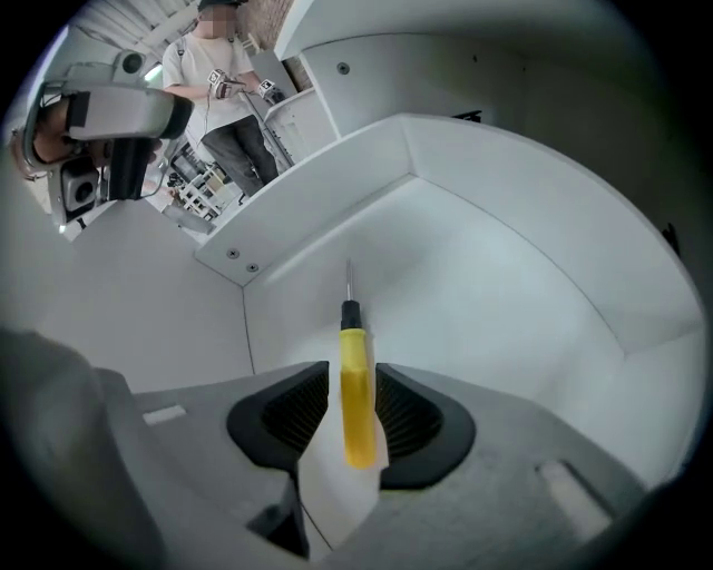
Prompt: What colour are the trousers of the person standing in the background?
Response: Dark grey or black.

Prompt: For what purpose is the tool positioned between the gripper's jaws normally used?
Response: It is normally used for turning screws in order to tighten or loosen them.

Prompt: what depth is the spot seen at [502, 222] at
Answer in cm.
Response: 12.4

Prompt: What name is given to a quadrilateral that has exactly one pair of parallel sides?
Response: Such a quadrilateral is called a trapezium in British English, or a trapezoid in American English.

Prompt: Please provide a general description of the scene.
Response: A wide-angle view looks past a gripper with black ribbed fingertips, which has a yellow-handled screwdriver between its jaws, towards the inside of a white, open compartment. In the upper left, a person in a light T-shirt stands in the background, near a grey and black mechanical device.

